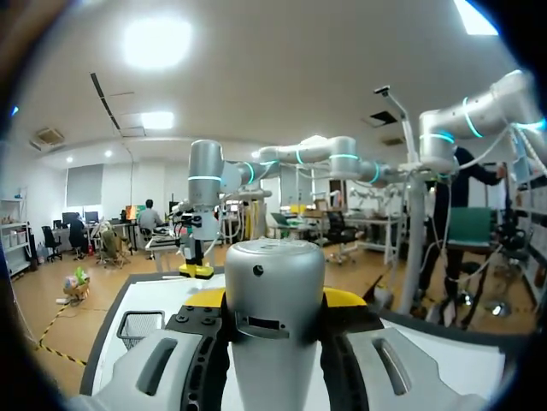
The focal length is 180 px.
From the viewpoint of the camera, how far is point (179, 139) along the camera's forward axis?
3.262 m

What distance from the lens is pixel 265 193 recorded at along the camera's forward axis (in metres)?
2.231

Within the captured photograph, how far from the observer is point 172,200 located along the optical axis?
14.404 feet

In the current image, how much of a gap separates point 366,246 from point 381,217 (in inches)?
29.15

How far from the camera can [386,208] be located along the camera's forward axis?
2899 millimetres

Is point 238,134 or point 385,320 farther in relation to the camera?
point 238,134

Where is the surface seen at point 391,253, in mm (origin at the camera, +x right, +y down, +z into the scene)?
(2014, 738, 2695)

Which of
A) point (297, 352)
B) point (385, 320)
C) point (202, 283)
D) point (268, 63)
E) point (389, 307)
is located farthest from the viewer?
point (268, 63)

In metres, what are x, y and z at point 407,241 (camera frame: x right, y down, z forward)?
(2.710, 0.606, 3.069)

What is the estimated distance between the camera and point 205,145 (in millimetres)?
452

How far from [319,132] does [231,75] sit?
2.394 m

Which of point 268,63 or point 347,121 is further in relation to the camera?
point 347,121

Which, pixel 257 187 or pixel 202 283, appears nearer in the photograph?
pixel 202 283

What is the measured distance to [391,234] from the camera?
9.356 feet

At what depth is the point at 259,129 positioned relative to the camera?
3.500 metres

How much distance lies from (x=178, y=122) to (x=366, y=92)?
126.59 inches

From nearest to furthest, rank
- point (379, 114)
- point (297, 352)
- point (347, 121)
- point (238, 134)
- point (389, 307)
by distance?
point (297, 352) < point (389, 307) < point (379, 114) < point (347, 121) < point (238, 134)

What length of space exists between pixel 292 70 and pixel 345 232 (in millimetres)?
2829

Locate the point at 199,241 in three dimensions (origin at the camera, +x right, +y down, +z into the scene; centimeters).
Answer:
(-24.6, 9.1, 52.8)

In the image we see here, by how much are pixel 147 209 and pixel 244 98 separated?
3040mm

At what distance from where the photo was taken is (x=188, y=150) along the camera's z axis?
4.001 meters

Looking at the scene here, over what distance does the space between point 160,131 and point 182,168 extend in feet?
5.767

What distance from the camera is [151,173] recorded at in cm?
403.7
